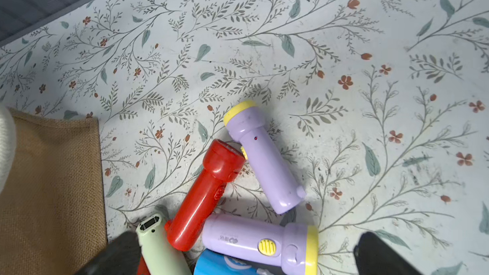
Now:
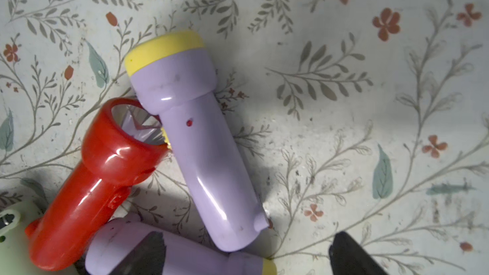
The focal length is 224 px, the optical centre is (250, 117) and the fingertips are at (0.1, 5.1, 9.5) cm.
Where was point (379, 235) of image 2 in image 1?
[383, 202]
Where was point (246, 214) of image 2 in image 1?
[291, 185]
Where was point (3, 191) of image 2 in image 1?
[143, 216]
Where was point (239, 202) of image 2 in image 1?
[286, 179]
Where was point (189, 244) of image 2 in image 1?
[260, 222]
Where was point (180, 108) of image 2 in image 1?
[250, 133]
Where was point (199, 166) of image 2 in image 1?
[262, 161]
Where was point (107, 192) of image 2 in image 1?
[215, 186]
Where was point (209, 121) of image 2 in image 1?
[265, 138]
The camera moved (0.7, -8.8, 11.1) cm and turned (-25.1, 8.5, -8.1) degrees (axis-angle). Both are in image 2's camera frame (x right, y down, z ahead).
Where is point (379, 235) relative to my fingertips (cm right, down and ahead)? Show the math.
In image 1: (383, 202)
Lens distortion: small
With the camera's turn undone = (383, 202) rotated by (25.1, -8.5, 8.1) degrees = (329, 111)
Shift in y = 111 - 235 = -124 px
Pixels from centre = 111 - 117 = -6 px
Depth = (focal length * move down - pixels from centre * move ahead) / shift = (224 * (-8.8) - (-6) * 11.1) / (-124) = (-1971.2 - (-66.6)) / (-124) = -1904.6 / (-124) = 15.4 cm
Right of the camera: about 9.0 cm
Down from the camera: about 7.6 cm
Offset = (right, down, depth) - fingertips = (9.0, 7.6, 15.4) - (0.1, 5.1, 9.5) = (8.9, 2.5, 5.9) cm
Between the fingers? no
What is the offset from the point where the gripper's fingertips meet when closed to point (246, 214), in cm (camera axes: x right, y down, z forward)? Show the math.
In image 1: (291, 185)
Lens distortion: small
With the camera's turn undone = (291, 185) rotated by (25.1, -8.5, 8.1) degrees = (253, 87)
Shift in y = 87 - 214 = -127 px
Pixels from centre = 87 - 117 = -30 px
Depth = (focal length * move down - pixels from centre * move ahead) / shift = (224 * (-8.8) - (-30) * 11.1) / (-127) = (-1971.2 - (-333)) / (-127) = -1638.2 / (-127) = 12.9 cm
Right of the camera: about -0.2 cm
Down from the camera: about 5.2 cm
Offset = (right, down, depth) - fingertips = (-0.2, 5.2, 12.9) - (0.1, 5.1, 9.5) = (-0.3, 0.1, 3.4) cm
Between the fingers? no
